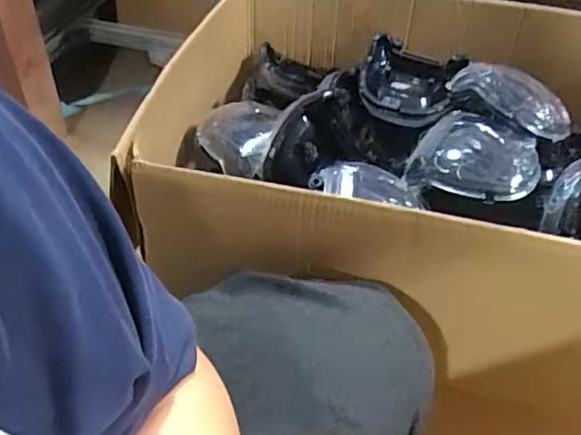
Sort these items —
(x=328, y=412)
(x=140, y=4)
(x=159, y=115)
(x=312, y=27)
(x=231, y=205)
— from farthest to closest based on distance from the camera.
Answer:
(x=140, y=4) → (x=159, y=115) → (x=312, y=27) → (x=231, y=205) → (x=328, y=412)

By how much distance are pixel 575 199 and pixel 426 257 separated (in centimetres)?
19.3

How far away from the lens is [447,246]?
51.6 centimetres

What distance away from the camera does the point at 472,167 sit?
25.36 inches

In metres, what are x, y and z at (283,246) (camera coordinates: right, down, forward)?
(-0.006, 0.028, 0.567)

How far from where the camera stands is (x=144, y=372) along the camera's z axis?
26.4 centimetres

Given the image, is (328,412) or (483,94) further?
(483,94)

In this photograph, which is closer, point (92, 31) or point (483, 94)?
point (483, 94)

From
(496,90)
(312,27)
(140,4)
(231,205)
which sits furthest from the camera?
(140,4)

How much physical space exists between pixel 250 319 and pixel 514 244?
0.751ft

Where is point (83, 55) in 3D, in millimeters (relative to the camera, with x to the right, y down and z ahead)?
(-499, -391, 1433)

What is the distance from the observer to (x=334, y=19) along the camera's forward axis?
90.4 cm

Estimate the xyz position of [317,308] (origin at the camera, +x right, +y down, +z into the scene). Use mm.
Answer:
(22, 75, 489)

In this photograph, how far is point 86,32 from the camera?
1384 millimetres

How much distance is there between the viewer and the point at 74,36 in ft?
4.526

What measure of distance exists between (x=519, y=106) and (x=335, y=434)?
1.428 feet

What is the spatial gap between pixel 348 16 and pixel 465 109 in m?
0.284

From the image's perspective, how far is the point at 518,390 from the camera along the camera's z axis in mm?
599

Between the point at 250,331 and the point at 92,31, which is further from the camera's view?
the point at 92,31

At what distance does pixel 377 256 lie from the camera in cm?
54.8

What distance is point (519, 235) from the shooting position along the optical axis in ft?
1.623

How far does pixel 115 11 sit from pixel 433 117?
92.5cm

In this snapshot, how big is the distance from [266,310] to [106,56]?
114.1cm
